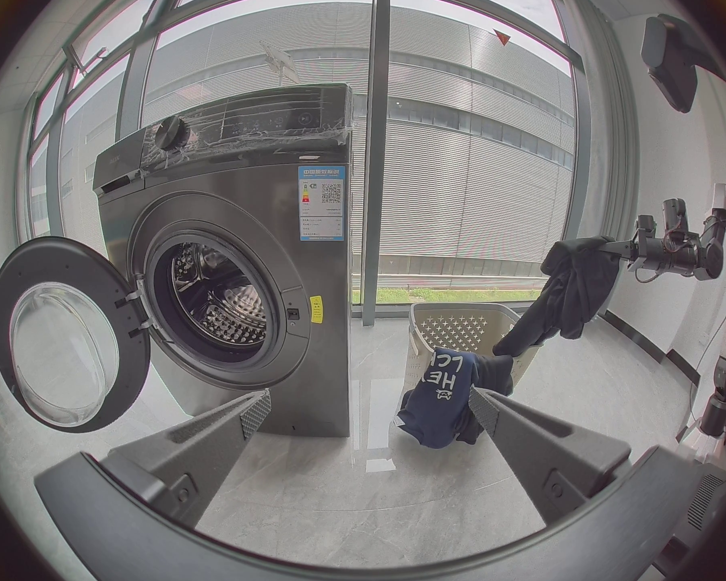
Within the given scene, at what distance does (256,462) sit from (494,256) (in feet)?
5.09

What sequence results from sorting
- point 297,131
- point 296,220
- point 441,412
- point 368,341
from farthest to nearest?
point 368,341 > point 441,412 > point 296,220 > point 297,131

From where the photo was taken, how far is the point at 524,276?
4.265 feet

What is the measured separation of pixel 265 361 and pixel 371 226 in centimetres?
70.9

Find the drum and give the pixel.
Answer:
[213, 297]

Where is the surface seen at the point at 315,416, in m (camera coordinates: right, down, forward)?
(-0.125, 0.334, 0.499)

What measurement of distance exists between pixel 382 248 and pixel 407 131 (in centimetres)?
62.1

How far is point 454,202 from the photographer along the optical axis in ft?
3.38

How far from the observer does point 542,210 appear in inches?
42.25

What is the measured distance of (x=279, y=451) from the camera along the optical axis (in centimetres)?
50.7

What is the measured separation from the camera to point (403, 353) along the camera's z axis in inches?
37.02

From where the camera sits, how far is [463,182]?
0.98m

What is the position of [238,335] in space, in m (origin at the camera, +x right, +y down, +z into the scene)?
(-0.327, 0.118, 0.495)

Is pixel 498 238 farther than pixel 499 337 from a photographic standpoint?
Yes

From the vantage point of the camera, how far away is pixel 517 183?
3.237 ft

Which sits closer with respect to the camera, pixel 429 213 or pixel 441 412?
pixel 441 412

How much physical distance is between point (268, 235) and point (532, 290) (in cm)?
182.3

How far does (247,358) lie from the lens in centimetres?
42.7
